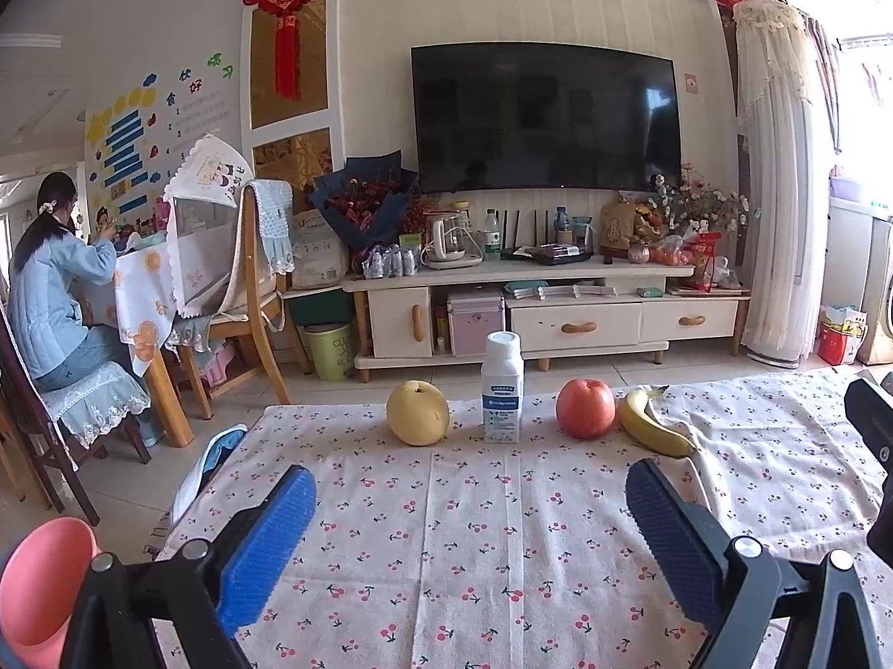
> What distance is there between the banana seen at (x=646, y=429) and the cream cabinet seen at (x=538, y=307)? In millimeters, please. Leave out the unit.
1076
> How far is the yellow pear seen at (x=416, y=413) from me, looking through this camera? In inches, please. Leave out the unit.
18
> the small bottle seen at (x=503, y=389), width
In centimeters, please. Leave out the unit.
5
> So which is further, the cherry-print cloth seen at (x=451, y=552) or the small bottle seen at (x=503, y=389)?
small bottle
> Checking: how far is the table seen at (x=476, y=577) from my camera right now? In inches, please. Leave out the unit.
12
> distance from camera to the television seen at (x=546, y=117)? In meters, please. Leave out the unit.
1.40
